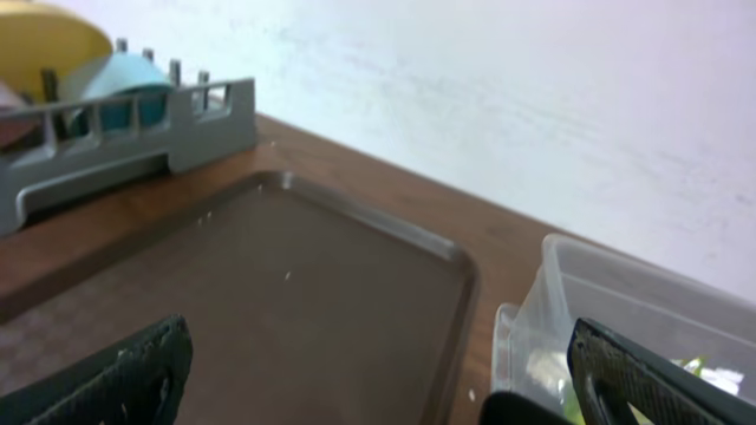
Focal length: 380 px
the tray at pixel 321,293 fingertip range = 25.8 cm
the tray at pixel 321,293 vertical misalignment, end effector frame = down: 14.0 cm
